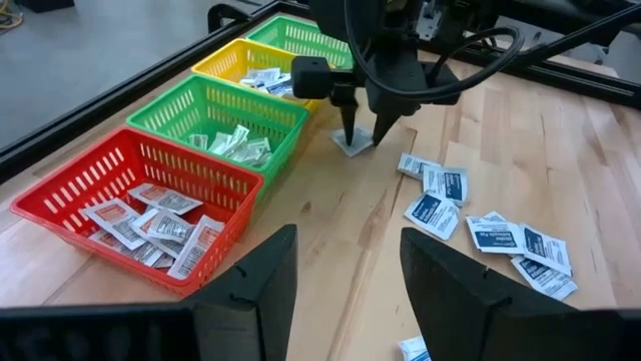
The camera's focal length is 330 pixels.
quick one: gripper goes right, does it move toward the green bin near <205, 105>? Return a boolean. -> false
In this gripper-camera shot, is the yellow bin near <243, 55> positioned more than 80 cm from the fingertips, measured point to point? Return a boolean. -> false
